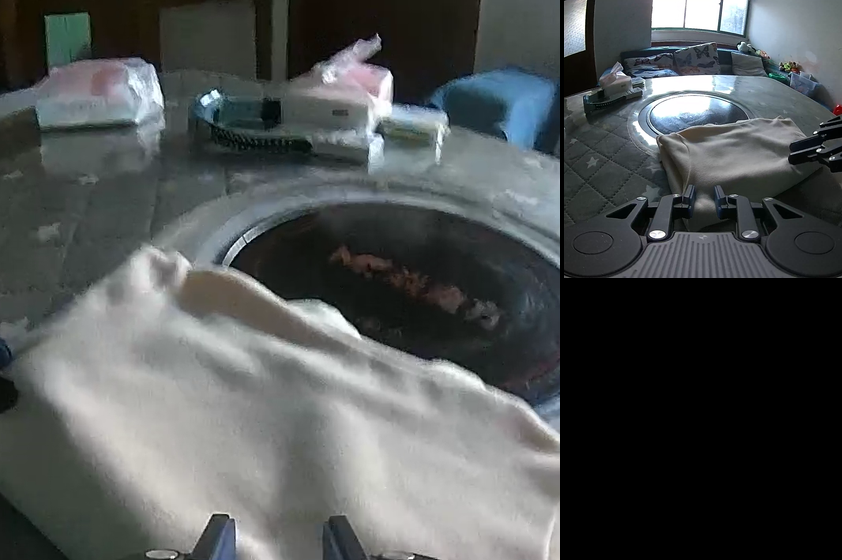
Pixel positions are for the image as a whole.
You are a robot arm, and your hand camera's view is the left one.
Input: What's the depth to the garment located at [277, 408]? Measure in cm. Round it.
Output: 22 centimetres
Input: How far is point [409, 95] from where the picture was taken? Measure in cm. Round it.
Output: 248 centimetres
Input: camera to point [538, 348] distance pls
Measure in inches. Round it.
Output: 12 inches
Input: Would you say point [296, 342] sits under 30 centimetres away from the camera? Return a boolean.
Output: True
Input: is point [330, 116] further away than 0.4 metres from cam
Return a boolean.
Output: True
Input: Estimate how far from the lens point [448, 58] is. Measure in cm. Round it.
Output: 232 centimetres
